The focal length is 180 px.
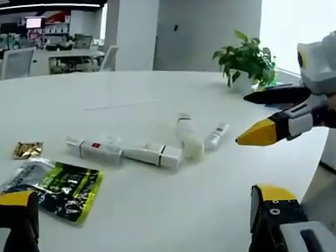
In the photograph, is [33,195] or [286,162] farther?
[286,162]

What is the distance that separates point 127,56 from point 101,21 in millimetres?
3298

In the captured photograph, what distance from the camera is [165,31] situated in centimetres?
361.0

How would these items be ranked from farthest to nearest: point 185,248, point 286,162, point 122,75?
point 122,75 > point 286,162 > point 185,248

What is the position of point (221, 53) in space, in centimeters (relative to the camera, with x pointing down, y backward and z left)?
(-43.4, -103.3, -33.8)

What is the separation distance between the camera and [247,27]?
7.314ft

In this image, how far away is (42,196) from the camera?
0.714 ft

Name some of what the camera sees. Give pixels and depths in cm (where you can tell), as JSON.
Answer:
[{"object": "white table", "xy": [151, 245], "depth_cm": 20.0}, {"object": "small gold packet", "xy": [27, 150], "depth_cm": 30.1}, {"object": "white tube", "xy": [154, 154], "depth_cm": 34.2}, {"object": "potted plant", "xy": [244, 62], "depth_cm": 92.4}, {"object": "small clear bottle", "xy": [216, 137]}, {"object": "cream bottle", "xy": [190, 137], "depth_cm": 38.1}]

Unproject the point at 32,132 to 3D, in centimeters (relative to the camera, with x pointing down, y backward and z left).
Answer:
(2.6, -36.4, 33.2)

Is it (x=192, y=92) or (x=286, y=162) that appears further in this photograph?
(x=192, y=92)

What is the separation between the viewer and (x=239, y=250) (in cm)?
19.8

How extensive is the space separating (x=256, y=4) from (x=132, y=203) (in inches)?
112.84

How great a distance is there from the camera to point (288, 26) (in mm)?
1773

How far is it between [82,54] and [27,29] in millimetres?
3228

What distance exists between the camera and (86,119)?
1.571 ft

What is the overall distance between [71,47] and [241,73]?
287.4cm

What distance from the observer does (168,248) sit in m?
0.199

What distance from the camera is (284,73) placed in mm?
1986
